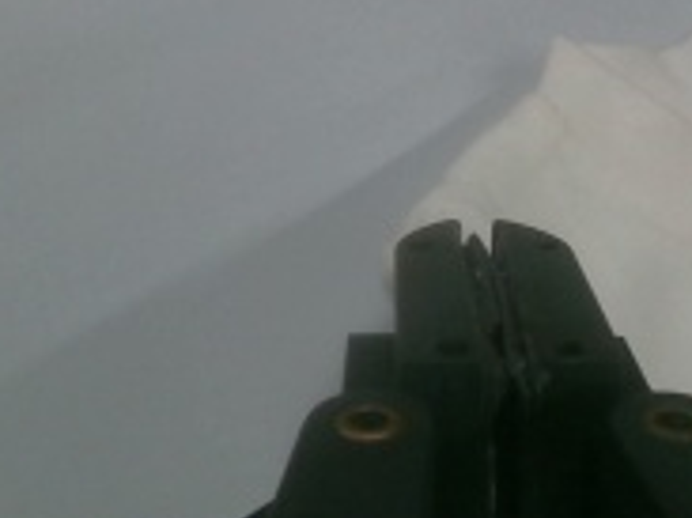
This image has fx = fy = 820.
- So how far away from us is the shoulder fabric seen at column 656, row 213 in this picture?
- 15.9 centimetres
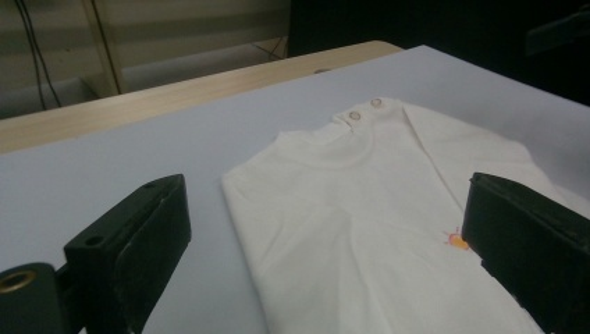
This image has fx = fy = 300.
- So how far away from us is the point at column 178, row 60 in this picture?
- 164.4 centimetres
